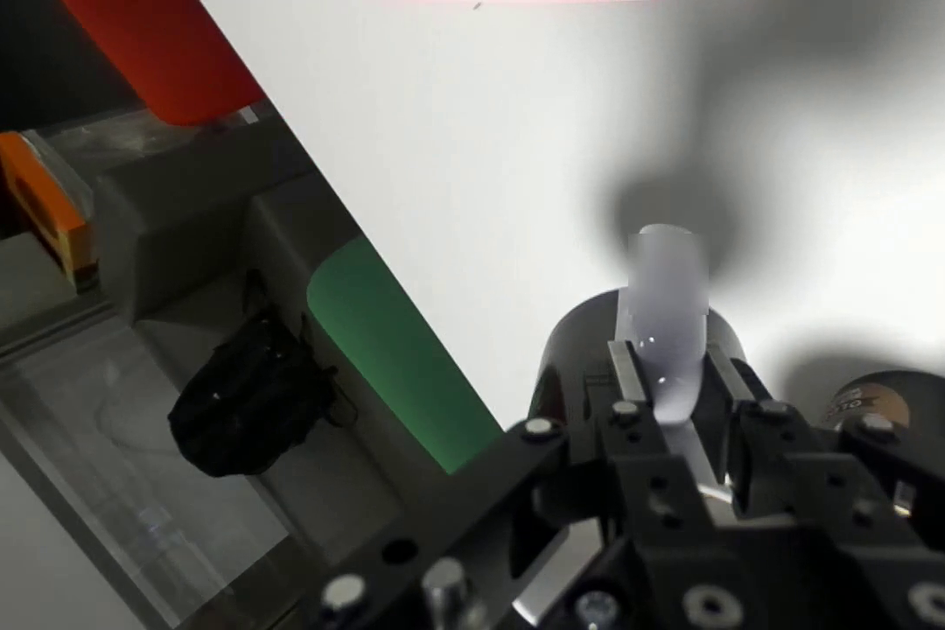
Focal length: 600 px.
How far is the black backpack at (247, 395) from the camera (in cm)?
175.9
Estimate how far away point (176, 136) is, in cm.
192.2
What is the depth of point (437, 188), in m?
0.455
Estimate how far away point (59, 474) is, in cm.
203.0
